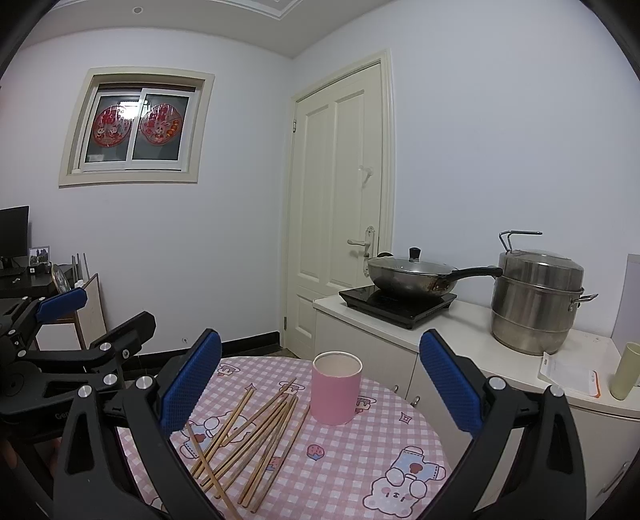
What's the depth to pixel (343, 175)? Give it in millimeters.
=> 1350 mm.
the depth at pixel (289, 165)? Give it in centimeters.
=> 176.9 cm.
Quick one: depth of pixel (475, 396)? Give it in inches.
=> 2.5 in.
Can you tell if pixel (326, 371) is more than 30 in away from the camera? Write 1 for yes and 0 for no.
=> 0
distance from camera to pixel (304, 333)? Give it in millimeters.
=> 1737 mm.
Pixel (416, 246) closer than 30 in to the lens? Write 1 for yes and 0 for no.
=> 0
